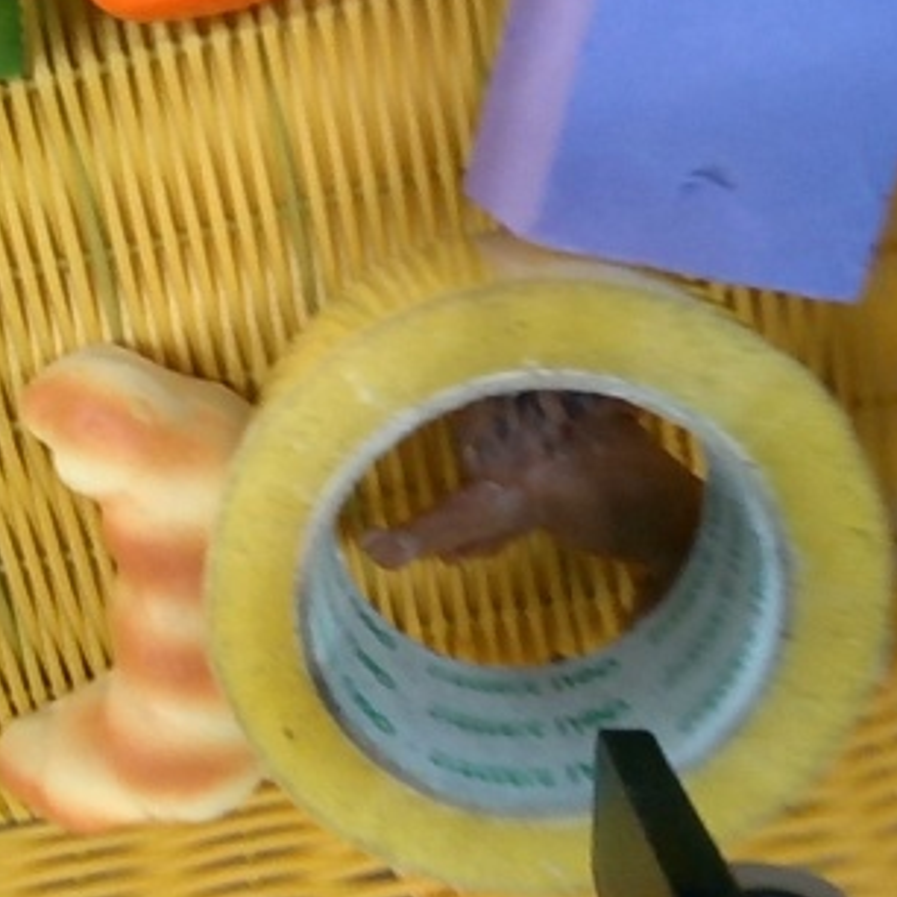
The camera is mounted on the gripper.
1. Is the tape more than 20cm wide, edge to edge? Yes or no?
No.
